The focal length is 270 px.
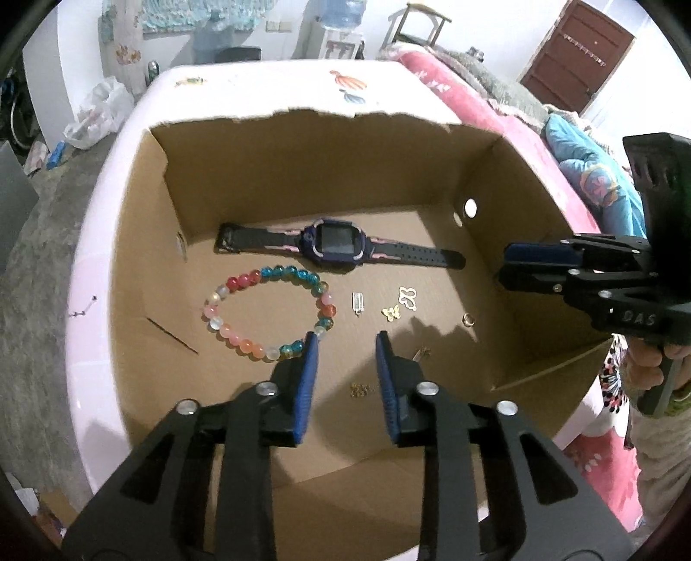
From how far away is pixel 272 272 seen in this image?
19.7cm

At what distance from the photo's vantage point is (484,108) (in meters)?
0.43

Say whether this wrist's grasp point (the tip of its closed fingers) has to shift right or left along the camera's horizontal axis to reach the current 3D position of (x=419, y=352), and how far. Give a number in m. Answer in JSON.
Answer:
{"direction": "right", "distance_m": 0.059}

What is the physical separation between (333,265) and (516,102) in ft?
2.47

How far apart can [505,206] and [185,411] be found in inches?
11.28

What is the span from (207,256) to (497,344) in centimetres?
27.7

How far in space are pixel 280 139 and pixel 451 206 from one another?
0.729 ft

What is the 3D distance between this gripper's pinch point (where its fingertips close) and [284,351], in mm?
65

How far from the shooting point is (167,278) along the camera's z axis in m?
0.12

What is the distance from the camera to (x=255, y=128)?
0.14 metres

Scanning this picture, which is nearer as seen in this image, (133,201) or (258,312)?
(133,201)

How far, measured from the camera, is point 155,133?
106mm

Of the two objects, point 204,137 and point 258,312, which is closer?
point 204,137

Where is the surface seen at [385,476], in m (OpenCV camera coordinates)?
(0.023, 0.118, 0.120)

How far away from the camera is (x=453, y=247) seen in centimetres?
26.6

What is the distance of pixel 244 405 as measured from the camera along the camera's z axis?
2.64 inches

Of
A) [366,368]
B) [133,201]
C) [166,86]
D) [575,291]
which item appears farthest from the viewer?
[166,86]

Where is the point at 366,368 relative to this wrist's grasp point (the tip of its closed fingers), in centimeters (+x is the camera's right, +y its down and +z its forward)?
(1.5, 3.6, 5.8)

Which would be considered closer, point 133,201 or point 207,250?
point 133,201

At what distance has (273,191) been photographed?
0.625 ft

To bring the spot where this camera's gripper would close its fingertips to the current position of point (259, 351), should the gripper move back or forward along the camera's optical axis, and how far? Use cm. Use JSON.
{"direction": "forward", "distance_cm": 4.2}

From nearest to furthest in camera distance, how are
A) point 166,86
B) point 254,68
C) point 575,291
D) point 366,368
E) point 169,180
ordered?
point 575,291
point 169,180
point 366,368
point 166,86
point 254,68

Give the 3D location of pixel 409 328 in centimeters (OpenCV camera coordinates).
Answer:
(5.1, 4.4, 21.1)

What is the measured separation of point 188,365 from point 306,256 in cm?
12.2

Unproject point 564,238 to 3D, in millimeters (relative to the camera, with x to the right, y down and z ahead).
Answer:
(187, -31, 171)

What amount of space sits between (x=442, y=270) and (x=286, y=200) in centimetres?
15.8

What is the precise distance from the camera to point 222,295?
7.14 inches
